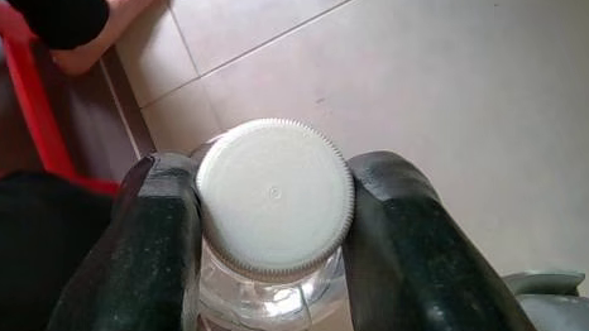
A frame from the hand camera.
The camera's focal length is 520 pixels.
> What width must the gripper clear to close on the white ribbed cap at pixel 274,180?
approximately 2.6 cm
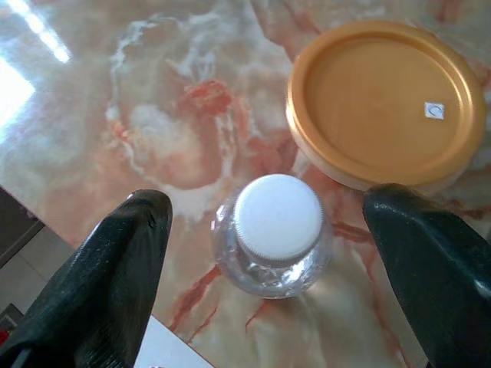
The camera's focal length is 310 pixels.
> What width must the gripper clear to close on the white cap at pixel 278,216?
approximately 2.8 cm
